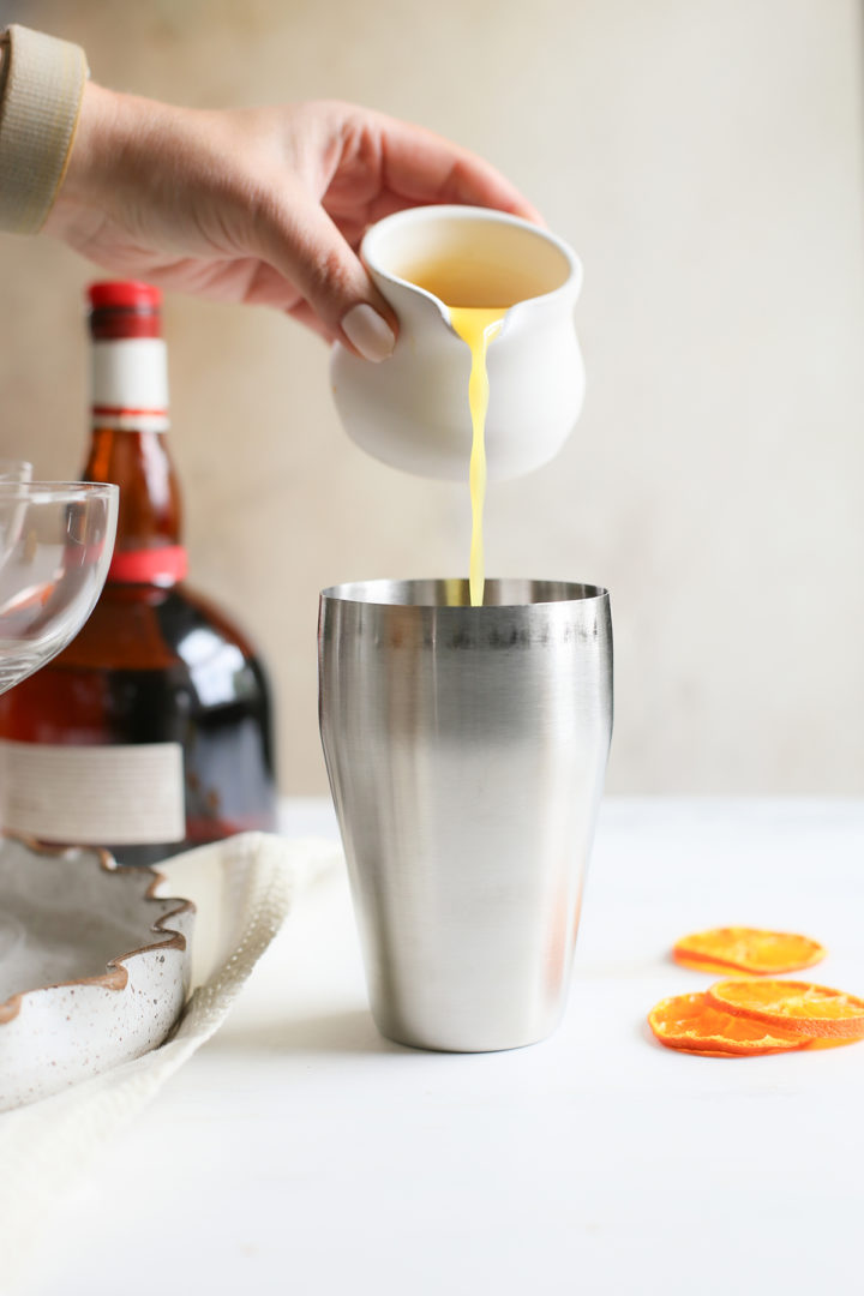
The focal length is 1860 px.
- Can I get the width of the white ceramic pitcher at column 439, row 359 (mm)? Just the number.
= 81
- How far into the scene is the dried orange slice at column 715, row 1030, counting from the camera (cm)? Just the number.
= 55.4
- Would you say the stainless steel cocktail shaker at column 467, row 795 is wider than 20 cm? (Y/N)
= N
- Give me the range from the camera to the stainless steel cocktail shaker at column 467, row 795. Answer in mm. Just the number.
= 527
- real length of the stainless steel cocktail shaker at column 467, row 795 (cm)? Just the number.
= 13.5
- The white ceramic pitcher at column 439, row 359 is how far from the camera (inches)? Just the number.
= 23.3
